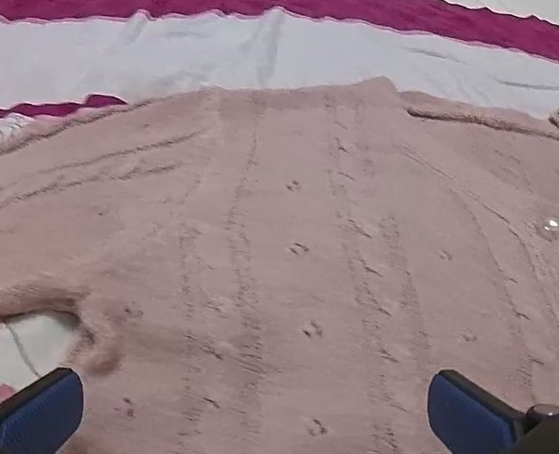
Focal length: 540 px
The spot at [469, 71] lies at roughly 46.3 cm from the camera.
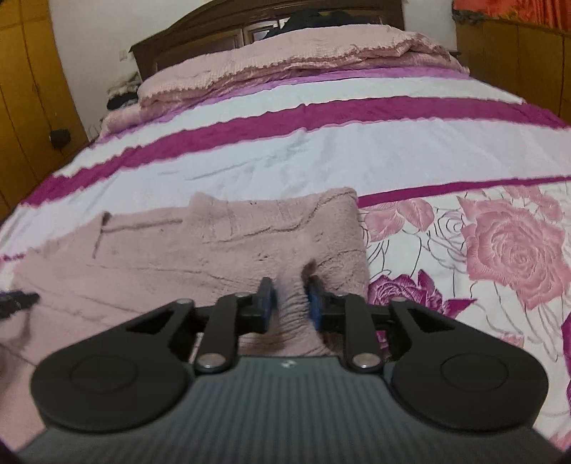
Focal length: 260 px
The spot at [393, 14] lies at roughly 141.6 cm from the camera.
